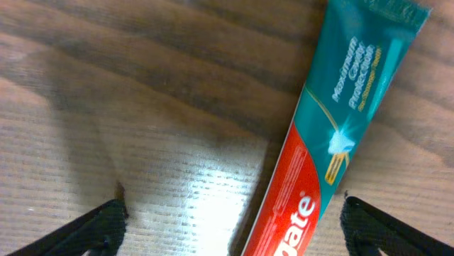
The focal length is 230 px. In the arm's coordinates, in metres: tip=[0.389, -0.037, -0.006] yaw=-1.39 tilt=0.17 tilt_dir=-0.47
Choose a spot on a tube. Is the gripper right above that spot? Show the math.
Tube: at (371, 28)
Where the gripper would land: (225, 201)
Gap right in the picture ≈ 0.046 m
Gap up in the picture ≈ 0.070 m
Picture right, in the arm's axes = (cos(yaw), sin(yaw)) = (cos(-1.39), sin(-1.39)) = (0.180, -0.984)
Picture up, in the arm's axes = (-sin(yaw), cos(yaw)) = (0.984, 0.180)
Move = gap right * picture right + gap up * picture up = 0.046 * (0.180, -0.984) + 0.070 * (0.984, 0.180) = (0.077, -0.033) m
Target = tip + move = (0.389, -0.037) + (0.077, -0.033) = (0.466, -0.070) m
Distance to move = sqrt(0.077^2 + (-0.033)^2) = 0.084 m
Lined up (within 0.02 m)? 0.084 >= 0.02, so no
